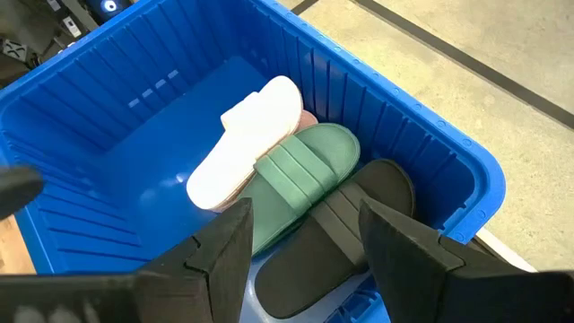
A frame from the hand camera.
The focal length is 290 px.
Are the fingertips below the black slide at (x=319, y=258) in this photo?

no

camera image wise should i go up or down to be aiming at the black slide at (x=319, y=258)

down

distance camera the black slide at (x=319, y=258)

0.371 m

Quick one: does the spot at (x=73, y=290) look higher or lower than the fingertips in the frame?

lower

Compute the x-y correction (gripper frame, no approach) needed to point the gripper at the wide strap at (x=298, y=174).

0.005 m right; 0.098 m down

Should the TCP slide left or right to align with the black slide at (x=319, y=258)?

right

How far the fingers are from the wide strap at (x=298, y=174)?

0.277 m

